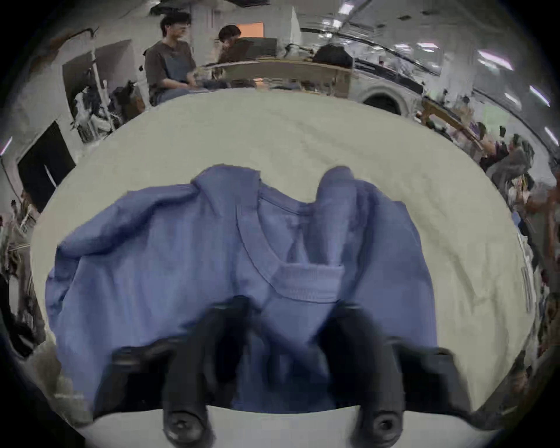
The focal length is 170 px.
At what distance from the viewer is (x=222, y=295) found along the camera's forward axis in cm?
12.5

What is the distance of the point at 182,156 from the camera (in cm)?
20.2

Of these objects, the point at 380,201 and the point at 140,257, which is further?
the point at 380,201

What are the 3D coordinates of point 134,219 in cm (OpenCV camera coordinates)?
(-16.6, -0.6, 14.2)

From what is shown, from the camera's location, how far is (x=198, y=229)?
15.2 cm

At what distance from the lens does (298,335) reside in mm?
104

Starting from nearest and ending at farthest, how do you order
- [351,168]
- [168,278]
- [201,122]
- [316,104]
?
[168,278] → [351,168] → [201,122] → [316,104]

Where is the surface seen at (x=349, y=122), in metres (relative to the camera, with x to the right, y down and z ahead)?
(0.176, -0.262, 0.349)

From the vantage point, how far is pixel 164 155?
0.21 metres

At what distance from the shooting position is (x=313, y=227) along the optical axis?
0.482 ft

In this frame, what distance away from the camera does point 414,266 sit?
131mm

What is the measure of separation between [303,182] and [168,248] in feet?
0.51

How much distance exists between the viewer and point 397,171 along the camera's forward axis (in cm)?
21.5

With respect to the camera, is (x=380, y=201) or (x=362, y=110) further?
(x=362, y=110)

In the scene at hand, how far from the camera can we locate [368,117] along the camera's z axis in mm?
426

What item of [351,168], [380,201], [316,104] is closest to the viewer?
[380,201]

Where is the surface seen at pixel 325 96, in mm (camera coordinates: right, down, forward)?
(209, -596, 609)

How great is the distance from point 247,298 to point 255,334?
30mm

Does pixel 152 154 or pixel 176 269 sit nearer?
pixel 176 269

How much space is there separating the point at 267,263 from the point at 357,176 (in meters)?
0.15

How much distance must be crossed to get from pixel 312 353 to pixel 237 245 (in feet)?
0.37

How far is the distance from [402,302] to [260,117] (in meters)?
0.40

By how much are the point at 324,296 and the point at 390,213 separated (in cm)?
12.2
